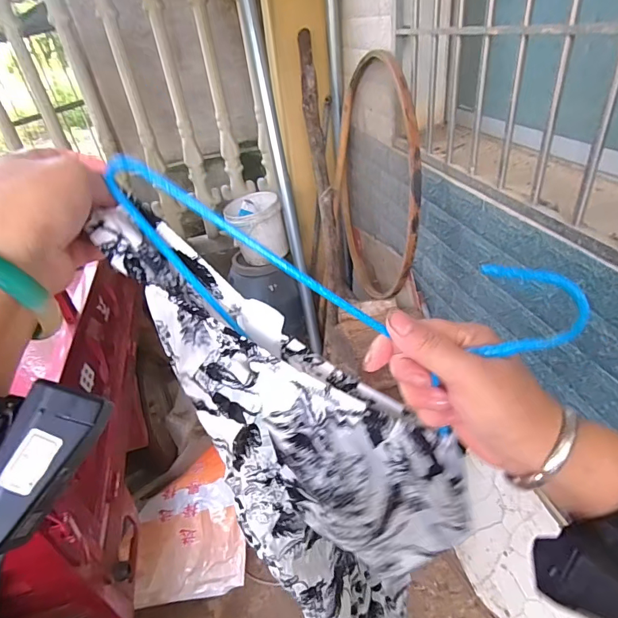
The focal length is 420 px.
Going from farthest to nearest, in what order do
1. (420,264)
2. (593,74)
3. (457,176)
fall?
(420,264)
(457,176)
(593,74)

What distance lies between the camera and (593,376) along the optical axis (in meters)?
0.81

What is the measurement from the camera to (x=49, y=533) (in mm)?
674

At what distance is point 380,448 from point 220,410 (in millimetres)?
133

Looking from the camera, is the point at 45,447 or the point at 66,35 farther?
the point at 66,35

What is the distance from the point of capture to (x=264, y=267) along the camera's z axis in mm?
1878

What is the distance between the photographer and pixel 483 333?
0.848 ft

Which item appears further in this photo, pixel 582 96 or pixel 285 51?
pixel 285 51

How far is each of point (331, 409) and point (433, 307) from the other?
1.18 metres

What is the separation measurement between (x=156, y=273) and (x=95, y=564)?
2.723 ft

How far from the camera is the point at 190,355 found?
316mm

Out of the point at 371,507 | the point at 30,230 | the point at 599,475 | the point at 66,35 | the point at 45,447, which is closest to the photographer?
the point at 45,447

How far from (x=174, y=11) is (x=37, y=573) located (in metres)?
2.48

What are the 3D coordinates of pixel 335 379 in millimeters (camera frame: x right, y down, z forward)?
(20, 54, 316)

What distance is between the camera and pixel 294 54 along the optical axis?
1.74 metres

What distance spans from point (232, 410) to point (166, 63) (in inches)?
71.81

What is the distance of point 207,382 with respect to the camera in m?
0.33

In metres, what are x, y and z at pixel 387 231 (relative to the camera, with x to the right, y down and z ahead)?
(0.313, -0.308, 1.646)

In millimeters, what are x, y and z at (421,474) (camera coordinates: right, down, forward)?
(89, 132, 330)

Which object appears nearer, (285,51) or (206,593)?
(206,593)

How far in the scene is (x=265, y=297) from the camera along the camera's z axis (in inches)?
74.45

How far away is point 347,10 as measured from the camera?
1.54m
